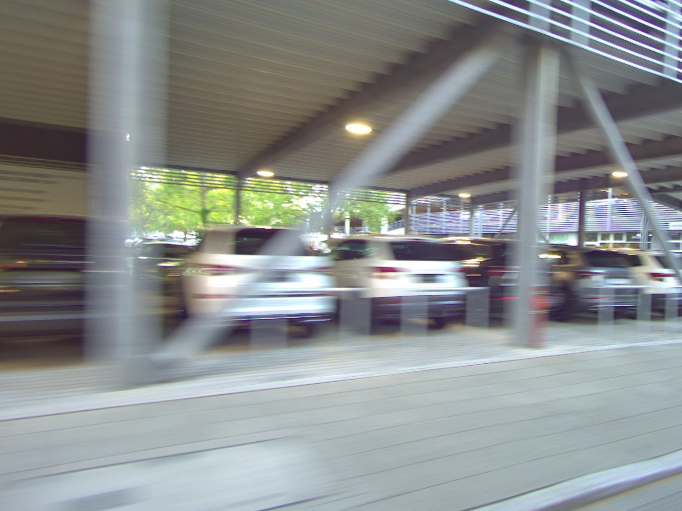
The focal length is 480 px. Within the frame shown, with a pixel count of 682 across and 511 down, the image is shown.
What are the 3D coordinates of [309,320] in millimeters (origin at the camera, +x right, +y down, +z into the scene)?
(-458, 920, 7118)

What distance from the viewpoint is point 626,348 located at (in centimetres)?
631

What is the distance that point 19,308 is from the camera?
16.8 feet

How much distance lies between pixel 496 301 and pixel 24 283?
263 inches

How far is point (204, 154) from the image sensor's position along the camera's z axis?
22260 millimetres

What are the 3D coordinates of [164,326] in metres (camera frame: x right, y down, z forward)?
(-2.75, 1.08, 7.83)

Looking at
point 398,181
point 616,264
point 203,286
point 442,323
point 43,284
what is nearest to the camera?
point 43,284

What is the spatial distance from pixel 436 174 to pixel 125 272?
22555 millimetres

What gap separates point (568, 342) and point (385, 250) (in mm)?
2971

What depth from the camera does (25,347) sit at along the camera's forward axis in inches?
242

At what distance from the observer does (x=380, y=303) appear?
23.6 feet

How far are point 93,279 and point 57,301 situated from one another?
0.38 m

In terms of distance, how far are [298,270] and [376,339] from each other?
4.93ft

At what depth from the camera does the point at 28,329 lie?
523cm

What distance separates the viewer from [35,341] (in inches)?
254

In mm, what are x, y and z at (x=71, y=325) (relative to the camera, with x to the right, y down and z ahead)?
(-2776, 703, 5275)

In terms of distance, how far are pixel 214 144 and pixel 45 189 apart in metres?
6.02

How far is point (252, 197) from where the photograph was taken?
148 ft

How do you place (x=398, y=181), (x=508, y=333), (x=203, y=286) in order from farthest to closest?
(x=398, y=181), (x=508, y=333), (x=203, y=286)

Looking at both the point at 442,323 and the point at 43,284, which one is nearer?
the point at 43,284

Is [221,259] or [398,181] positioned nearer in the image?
[221,259]

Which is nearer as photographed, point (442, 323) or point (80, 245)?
point (80, 245)

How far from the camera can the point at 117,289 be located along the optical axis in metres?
4.60
